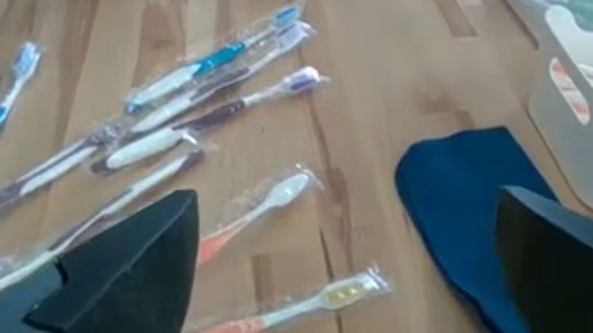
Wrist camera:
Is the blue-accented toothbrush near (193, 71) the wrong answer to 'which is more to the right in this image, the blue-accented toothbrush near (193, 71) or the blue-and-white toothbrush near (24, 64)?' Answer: no
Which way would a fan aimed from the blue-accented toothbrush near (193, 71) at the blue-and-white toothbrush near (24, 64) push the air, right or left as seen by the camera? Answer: left
